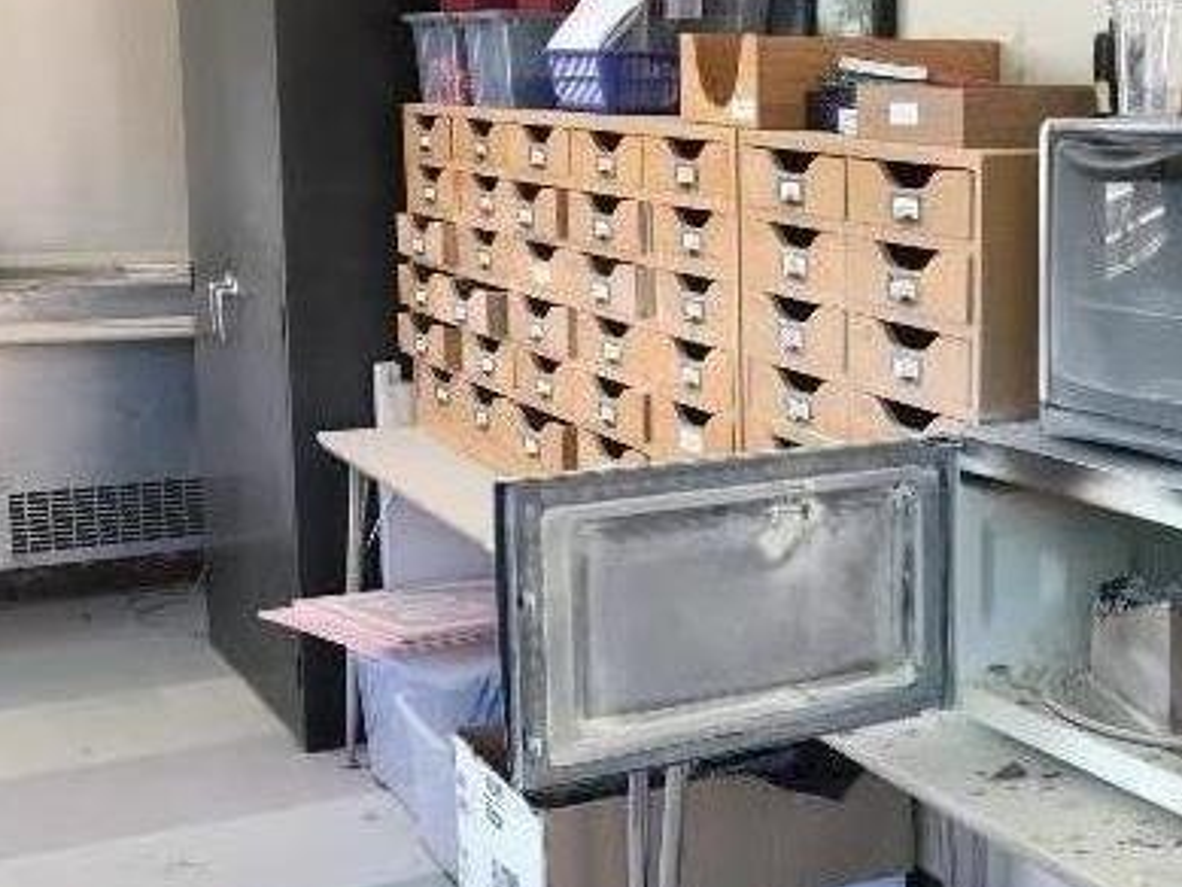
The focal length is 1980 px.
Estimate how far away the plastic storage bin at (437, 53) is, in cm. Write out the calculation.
Endpoints: (433, 10), (443, 105)
True span ≈ 18.0 cm
Span in the image = √((443 - 433)² + (105 - 10)²) = 96 px
Distance from the camera = focal length · true span / span in the image = 1980 · 18.0 / 96 = 371.2 cm
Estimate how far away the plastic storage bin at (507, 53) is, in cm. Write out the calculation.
Endpoints: (510, 10), (510, 109)
True span ≈ 17.4 cm
Span in the image = 109 - 10 = 99 px
Distance from the camera = focal length · true span / span in the image = 1980 · 17.4 / 99 = 348.0 cm
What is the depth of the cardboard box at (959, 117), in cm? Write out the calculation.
Endpoints: (853, 110), (1093, 115)
True span ≈ 28.1 cm
Span in the image = √((1093 - 853)² + (115 - 110)²) = 240 px
Distance from the camera = focal length · true span / span in the image = 1980 · 28.1 / 240 = 231.8 cm
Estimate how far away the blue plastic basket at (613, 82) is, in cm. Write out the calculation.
Endpoints: (549, 82), (678, 82)
True span ≈ 20.7 cm
Span in the image = 678 - 549 = 129 px
Distance from the camera = focal length · true span / span in the image = 1980 · 20.7 / 129 = 317.7 cm
